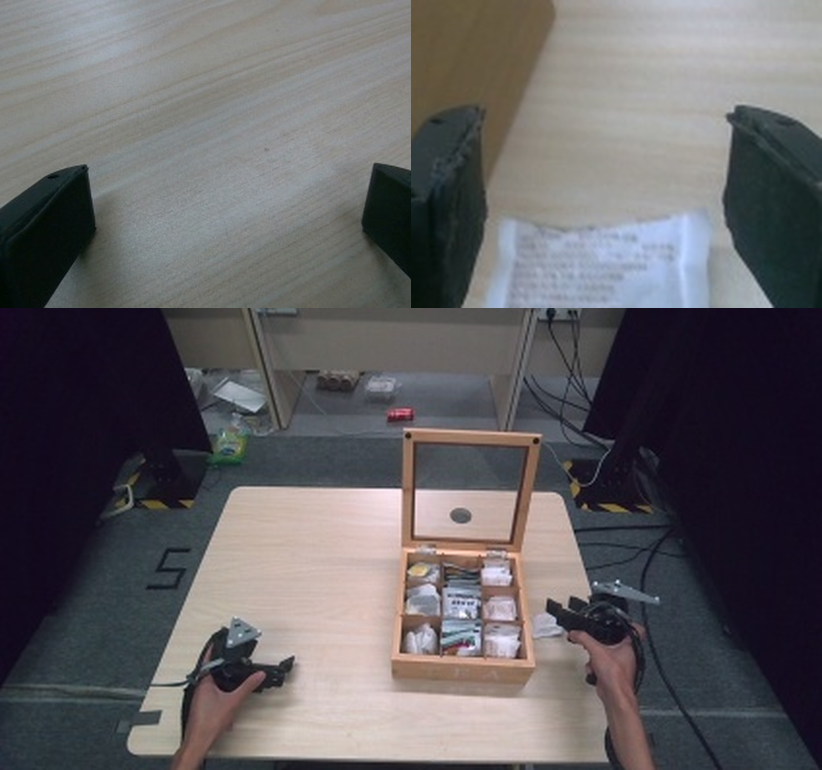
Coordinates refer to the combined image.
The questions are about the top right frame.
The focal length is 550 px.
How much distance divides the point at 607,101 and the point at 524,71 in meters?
0.03

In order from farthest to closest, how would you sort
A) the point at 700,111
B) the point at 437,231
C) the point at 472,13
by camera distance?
the point at 700,111 → the point at 472,13 → the point at 437,231

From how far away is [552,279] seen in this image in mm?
162

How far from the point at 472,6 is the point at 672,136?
78mm

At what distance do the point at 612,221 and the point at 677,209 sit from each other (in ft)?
0.07

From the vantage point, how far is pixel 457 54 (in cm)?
15.5

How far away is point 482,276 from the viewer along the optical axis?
16.9 cm

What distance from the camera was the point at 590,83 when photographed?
0.20m

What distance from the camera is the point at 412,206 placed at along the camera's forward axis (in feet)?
0.22

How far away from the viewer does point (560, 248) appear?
16.6 cm

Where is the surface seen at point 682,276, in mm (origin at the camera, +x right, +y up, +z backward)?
(17, -32, -152)

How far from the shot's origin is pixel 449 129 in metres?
0.09

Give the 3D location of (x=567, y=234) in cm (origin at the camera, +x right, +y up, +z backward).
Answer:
(-1.5, -2.4, -16.7)

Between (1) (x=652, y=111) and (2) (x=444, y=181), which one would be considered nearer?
(2) (x=444, y=181)

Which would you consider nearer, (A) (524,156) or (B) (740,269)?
(B) (740,269)

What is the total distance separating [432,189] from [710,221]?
0.11 meters

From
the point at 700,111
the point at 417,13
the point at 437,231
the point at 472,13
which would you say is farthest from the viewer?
the point at 700,111

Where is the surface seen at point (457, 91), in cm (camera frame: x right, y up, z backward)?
(-4.8, 1.9, -15.9)

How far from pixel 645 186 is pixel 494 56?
2.58 inches

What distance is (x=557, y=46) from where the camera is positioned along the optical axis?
0.706 feet

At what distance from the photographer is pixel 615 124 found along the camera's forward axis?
0.632ft

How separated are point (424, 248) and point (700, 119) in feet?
0.43

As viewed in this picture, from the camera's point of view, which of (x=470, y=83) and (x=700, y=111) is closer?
(x=470, y=83)
